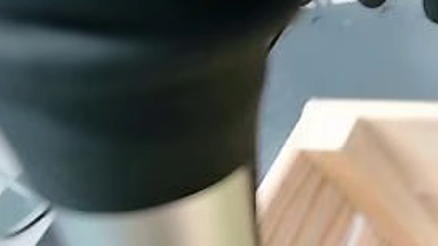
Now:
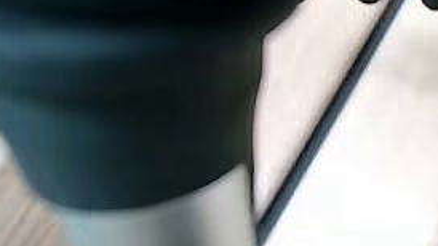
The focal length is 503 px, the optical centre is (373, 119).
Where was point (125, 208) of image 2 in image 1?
on the gripper
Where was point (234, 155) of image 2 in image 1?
on the gripper
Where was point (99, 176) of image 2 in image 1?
on the gripper
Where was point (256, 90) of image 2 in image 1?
on the gripper
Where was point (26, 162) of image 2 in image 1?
on the gripper
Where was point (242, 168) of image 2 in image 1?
on the gripper
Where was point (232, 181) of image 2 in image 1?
on the gripper
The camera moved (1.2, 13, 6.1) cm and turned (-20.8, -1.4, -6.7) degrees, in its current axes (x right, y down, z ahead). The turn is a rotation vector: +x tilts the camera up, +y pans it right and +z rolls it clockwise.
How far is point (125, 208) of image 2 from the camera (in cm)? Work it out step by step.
Same point in image 1: it moves with the camera, so can't triangulate
Depth ≈ 6.5 cm
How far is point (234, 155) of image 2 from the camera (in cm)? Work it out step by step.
Same point in image 1: it moves with the camera, so can't triangulate
Depth ≈ 6.8 cm
